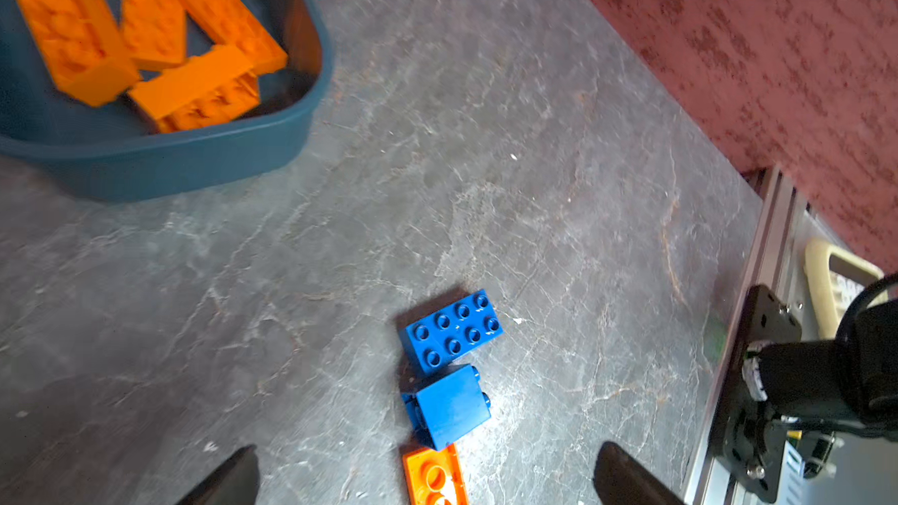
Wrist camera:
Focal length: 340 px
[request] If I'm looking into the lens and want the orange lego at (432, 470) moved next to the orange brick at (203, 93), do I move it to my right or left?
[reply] right
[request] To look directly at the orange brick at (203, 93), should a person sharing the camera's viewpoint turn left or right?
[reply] left
